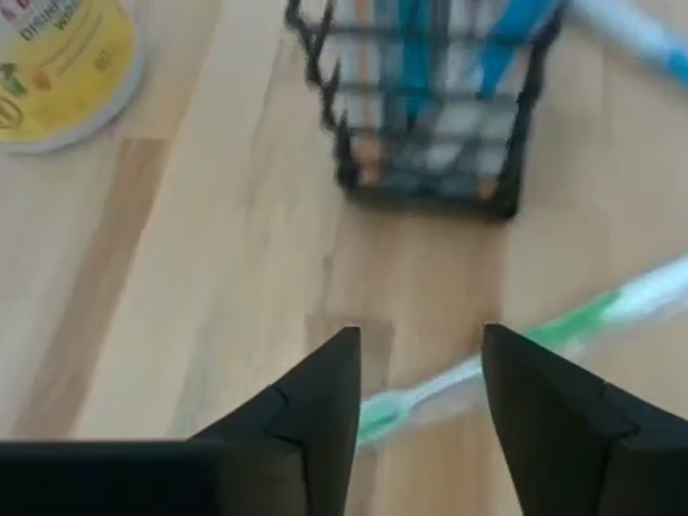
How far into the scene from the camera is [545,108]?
0.219 metres

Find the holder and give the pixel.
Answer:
[416, 106]

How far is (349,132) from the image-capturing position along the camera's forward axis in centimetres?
17.6

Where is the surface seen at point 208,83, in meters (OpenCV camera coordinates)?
(-0.075, -0.098, 0.268)

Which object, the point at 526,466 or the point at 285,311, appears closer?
the point at 526,466

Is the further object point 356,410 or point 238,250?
point 238,250

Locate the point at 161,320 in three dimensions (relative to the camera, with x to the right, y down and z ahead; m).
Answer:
(-0.083, 0.029, 0.219)

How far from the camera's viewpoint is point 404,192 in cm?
20.0

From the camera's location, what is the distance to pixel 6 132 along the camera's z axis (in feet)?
0.817

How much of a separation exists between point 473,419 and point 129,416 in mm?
145

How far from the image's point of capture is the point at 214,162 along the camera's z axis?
24.6cm

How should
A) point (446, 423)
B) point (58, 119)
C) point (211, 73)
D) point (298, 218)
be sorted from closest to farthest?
point (446, 423) < point (298, 218) < point (58, 119) < point (211, 73)

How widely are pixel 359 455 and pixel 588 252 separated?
12.6 cm

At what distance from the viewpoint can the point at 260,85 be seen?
26.0 centimetres

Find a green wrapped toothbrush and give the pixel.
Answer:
[552,337]

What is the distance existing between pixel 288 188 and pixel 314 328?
72mm

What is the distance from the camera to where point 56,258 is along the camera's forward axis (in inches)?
9.61

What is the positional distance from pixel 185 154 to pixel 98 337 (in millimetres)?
101

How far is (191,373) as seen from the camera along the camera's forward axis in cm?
20.7
